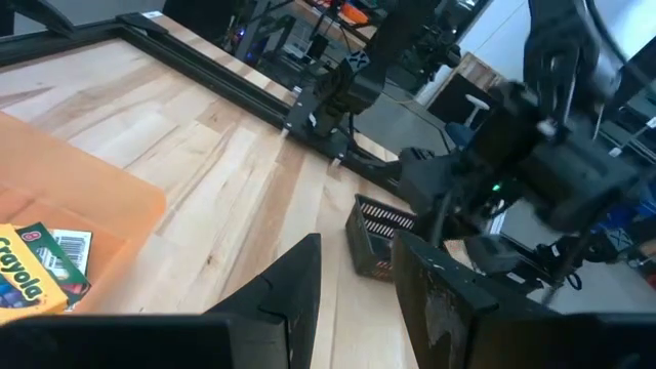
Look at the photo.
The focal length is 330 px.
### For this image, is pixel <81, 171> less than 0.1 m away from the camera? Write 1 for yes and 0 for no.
0

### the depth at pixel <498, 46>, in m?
3.763 m

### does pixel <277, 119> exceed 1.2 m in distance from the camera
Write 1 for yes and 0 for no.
0

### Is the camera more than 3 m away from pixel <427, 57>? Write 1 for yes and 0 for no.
0

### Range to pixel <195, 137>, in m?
0.469 m

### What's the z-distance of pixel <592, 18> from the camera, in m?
0.286 m

